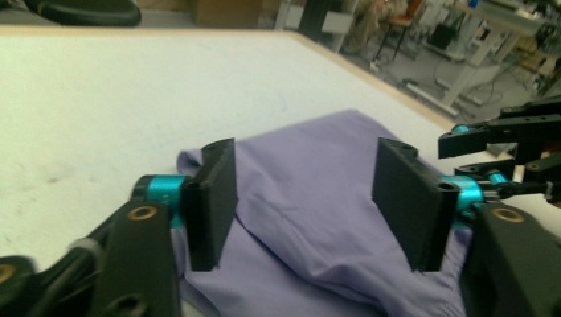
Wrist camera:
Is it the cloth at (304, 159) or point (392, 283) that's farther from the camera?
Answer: cloth at (304, 159)
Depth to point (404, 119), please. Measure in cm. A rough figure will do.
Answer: 39
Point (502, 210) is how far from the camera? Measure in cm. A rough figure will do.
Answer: 7
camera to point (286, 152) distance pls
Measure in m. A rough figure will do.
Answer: 0.23
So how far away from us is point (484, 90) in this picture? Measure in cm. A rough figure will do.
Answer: 305
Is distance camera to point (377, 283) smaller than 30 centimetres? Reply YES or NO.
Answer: YES
